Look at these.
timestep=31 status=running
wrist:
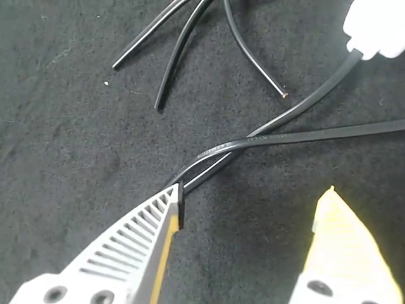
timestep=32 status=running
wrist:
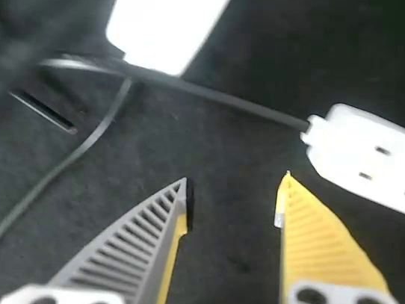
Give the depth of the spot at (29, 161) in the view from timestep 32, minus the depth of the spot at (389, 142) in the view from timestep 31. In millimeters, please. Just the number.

30

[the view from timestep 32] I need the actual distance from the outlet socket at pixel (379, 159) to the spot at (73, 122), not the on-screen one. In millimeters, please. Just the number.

124

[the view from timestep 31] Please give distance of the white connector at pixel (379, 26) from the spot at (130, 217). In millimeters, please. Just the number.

124

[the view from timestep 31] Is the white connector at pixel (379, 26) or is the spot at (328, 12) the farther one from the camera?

spot at (328, 12)

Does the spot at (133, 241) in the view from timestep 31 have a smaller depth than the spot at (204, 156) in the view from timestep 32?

Yes.

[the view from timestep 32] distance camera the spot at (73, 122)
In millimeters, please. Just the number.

147

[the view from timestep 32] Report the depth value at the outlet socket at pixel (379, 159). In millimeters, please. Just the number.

125

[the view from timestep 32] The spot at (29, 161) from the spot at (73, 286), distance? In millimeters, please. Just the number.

93

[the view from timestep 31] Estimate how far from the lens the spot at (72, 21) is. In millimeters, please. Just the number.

174

